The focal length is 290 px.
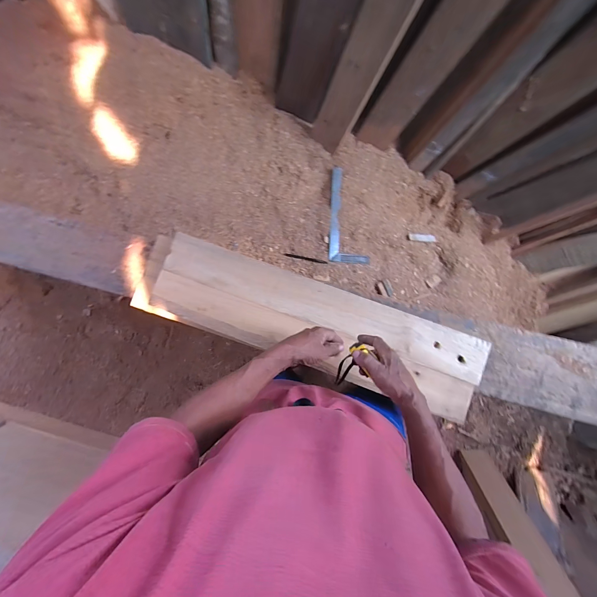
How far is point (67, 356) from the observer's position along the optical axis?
4.697 ft

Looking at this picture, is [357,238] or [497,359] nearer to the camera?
[497,359]

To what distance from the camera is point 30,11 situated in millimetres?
908

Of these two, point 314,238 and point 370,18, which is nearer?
point 370,18

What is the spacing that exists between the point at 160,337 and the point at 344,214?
3.441 ft

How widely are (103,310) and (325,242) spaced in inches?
46.97

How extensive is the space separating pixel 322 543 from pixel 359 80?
0.926 m

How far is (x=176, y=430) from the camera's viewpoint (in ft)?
1.217

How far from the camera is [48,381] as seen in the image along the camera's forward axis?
4.622ft

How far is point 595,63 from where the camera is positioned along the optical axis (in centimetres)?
62.2

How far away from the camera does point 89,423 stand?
1.362 meters

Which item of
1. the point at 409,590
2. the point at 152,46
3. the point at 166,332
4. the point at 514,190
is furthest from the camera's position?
the point at 166,332

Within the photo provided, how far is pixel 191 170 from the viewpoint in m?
0.953

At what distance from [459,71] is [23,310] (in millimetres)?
2035

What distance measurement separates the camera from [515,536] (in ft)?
2.751

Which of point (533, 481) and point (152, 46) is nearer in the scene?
point (152, 46)

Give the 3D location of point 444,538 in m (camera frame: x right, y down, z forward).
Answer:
(0.128, 0.210, 0.257)

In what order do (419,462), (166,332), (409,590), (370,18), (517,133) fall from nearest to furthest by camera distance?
(409,590) → (419,462) → (370,18) → (517,133) → (166,332)

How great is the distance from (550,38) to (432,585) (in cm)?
96.0

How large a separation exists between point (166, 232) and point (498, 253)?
1.163 m

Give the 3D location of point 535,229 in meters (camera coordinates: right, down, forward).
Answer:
(0.801, -0.232, 0.990)

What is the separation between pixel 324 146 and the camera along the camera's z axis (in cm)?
95.0

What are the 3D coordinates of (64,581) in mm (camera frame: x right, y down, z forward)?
(-128, 155, 160)
